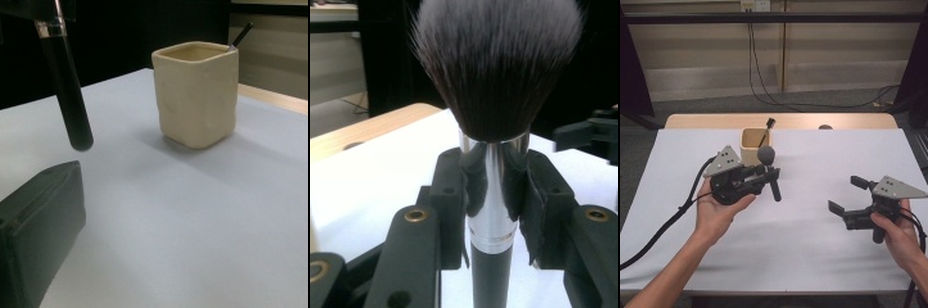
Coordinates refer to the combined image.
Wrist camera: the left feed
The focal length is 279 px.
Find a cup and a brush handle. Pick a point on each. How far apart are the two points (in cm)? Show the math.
Cup: at (195, 96), depth ≈ 29.7 cm
Brush handle: at (68, 96), depth ≈ 17.9 cm
Difference across the image ≈ 8.9 cm
Depth difference = 29.7 - 17.9 = 11.8 cm
Distance = sqrt(difference across the image^2 + depth difference^2) = sqrt(8.9^2 + 11.8^2) = 14.8 cm
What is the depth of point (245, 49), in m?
1.607
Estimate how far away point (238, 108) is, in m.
0.439
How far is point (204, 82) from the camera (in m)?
0.292
